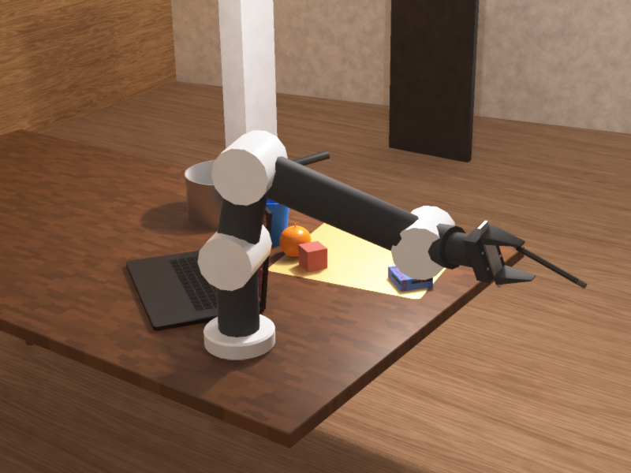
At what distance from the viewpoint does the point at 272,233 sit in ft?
7.412

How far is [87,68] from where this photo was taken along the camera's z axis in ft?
18.422

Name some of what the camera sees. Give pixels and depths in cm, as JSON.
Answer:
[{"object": "block", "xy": [312, 256], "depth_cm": 213.2}]

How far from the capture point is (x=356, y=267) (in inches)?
85.08

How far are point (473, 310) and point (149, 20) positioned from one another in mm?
3522

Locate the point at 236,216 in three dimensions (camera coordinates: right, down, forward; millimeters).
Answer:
(-138, -35, 1706)

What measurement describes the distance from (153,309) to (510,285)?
6.125ft

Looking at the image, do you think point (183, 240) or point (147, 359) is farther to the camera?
point (183, 240)

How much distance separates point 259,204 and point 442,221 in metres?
0.337

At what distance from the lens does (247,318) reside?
5.883 ft

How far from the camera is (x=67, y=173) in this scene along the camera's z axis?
2.785 metres

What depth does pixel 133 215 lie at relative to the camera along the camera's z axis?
2472 millimetres

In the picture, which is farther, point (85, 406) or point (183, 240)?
point (85, 406)

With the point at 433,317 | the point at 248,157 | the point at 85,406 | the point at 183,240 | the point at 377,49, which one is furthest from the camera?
the point at 377,49

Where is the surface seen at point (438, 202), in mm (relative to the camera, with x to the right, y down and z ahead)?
(539, -147, 4300)

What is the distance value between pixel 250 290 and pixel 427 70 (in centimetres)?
319.1

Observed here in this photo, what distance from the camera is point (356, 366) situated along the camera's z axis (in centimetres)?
176.6

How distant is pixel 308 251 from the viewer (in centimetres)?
212.5
